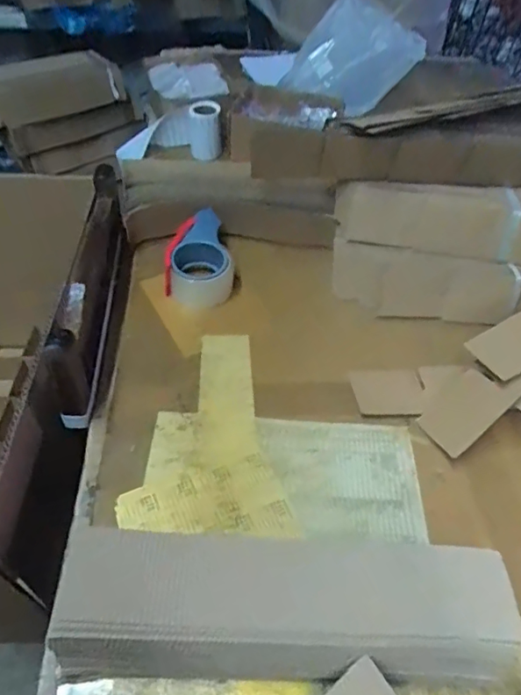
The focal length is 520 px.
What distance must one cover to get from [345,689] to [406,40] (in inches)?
44.60

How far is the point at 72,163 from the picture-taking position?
1.389 m

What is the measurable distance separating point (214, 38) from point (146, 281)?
0.845 meters

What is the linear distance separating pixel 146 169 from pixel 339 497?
58.6 cm

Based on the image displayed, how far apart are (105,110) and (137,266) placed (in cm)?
67.7

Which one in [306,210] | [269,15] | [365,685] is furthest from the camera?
[269,15]

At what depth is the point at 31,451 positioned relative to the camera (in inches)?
23.73

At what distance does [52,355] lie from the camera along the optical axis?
520 millimetres

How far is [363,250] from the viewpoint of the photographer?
2.434 feet

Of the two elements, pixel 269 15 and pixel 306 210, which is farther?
pixel 269 15

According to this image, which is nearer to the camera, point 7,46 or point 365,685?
point 365,685

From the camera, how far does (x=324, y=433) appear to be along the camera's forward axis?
61.0cm

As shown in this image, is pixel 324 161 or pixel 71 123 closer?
pixel 324 161

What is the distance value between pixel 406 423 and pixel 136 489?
1.050ft

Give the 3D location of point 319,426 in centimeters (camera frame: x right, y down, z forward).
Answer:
(7.1, 9.5, 61.7)

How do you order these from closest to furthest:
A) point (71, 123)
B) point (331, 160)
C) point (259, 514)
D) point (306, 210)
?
point (259, 514)
point (331, 160)
point (306, 210)
point (71, 123)

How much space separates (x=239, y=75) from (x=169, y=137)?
0.375 meters

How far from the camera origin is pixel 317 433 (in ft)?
2.002

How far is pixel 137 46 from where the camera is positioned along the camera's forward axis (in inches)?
51.72

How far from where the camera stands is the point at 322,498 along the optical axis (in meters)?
0.556

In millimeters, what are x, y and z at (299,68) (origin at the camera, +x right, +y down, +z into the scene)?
(79, -564, 1042)

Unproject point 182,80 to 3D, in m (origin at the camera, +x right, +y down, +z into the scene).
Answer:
(-0.142, -0.490, 0.946)

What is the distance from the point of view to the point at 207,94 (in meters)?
0.984
